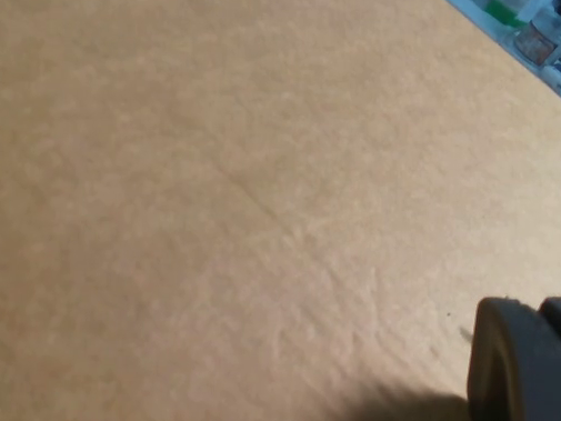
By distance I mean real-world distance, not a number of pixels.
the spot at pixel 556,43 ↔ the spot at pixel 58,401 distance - 123 centimeters
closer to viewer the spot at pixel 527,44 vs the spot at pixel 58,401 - the spot at pixel 58,401
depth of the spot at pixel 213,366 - 11 centimeters
